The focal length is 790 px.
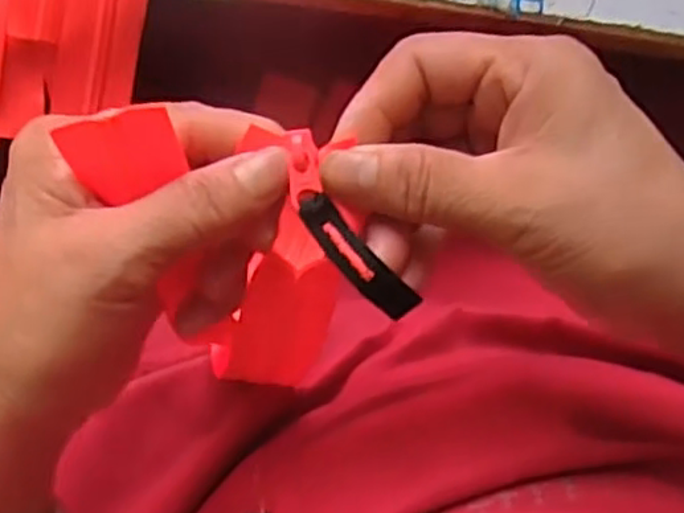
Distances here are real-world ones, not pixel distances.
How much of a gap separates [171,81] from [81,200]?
36.1cm

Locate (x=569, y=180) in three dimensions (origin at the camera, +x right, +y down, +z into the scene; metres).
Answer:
(0.062, -0.021, 0.214)

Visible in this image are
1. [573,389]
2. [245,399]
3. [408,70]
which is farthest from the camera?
[245,399]

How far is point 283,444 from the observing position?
1.035 ft

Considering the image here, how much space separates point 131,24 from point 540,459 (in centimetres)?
23.9

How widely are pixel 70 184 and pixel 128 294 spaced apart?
0.124ft

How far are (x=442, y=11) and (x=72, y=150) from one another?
19.2cm

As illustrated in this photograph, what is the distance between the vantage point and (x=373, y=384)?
32.5 cm

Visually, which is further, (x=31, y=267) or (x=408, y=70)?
(x=408, y=70)

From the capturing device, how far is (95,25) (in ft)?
1.086

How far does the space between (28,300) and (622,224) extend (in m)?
0.161

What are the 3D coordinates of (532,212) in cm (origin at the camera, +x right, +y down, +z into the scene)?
(5.2, -1.2, 21.4)

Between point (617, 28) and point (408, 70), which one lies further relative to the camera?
point (617, 28)

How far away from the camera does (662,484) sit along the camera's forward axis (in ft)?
0.922

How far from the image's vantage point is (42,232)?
0.220m

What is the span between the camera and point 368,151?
0.236 metres

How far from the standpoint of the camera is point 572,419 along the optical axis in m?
0.284

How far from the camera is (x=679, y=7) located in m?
0.362

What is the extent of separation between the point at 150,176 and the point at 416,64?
0.085 m

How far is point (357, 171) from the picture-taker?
235 millimetres

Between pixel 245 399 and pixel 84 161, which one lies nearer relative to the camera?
pixel 84 161

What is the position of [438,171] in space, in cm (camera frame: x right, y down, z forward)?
(2.8, -2.4, 22.6)

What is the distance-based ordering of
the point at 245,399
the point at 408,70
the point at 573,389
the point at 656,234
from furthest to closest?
the point at 245,399
the point at 573,389
the point at 408,70
the point at 656,234
